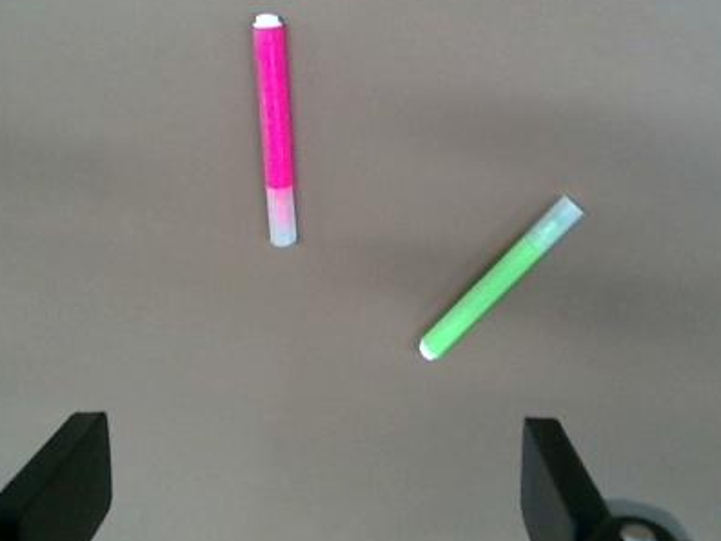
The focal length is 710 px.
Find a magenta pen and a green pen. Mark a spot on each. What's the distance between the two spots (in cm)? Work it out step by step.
Magenta pen: at (271, 129), depth ~ 39.5 cm
Green pen: at (502, 278), depth ~ 42.2 cm
Difference in the image plane ~ 16.0 cm
Depth difference = 42.2 - 39.5 = 2.7 cm
Distance = sqrt(difference in the image plane**2 + depth difference**2) = sqrt(16.0**2 + 2.7**2) = 16.2 cm
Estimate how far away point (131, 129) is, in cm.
40.3
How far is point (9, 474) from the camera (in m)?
0.475
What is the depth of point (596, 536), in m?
0.106
